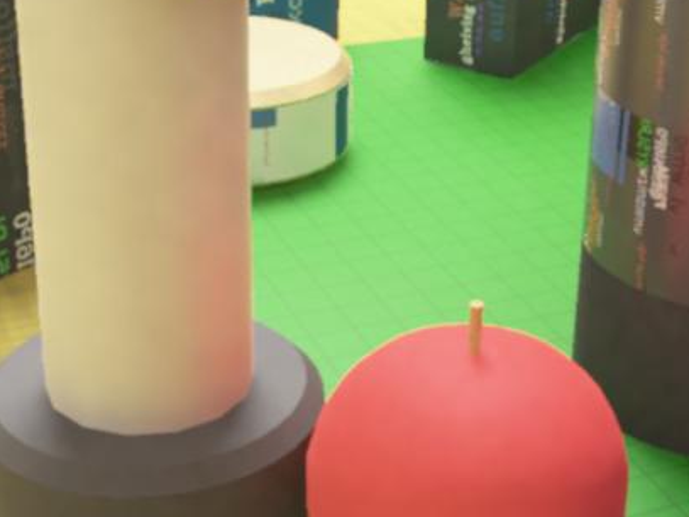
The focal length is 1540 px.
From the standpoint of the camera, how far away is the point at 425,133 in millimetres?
548

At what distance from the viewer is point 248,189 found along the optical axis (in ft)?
1.016

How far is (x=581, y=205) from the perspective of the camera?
1.623 feet

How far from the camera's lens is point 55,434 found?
31.2 centimetres

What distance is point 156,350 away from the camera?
0.304 metres

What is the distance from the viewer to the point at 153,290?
11.73 inches

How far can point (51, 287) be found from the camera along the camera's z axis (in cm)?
30.6

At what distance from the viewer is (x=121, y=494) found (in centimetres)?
30.0

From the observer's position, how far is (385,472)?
282 mm
